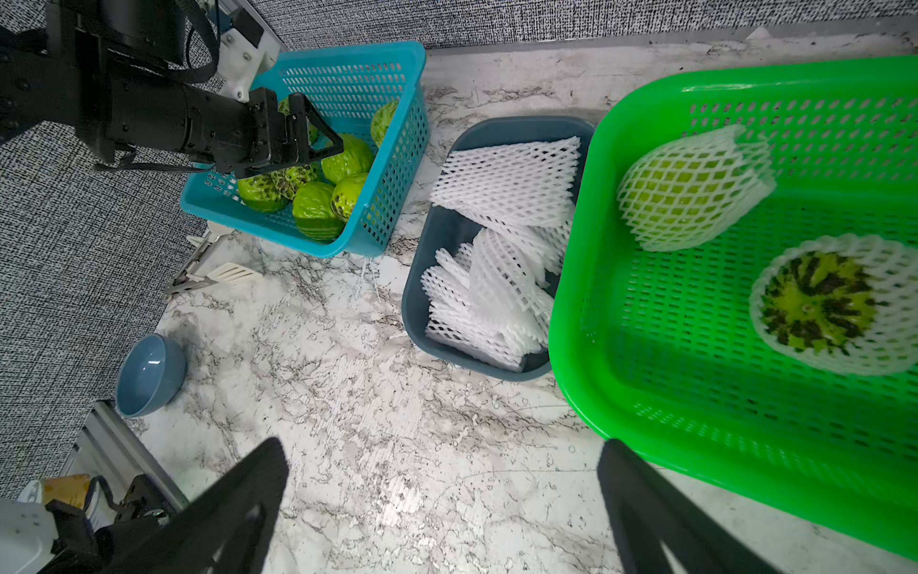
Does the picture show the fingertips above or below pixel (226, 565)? above
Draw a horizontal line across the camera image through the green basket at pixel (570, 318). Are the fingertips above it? no
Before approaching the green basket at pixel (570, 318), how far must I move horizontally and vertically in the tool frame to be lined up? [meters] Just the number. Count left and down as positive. (-0.089, 0.042)
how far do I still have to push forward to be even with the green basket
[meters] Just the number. 0.137
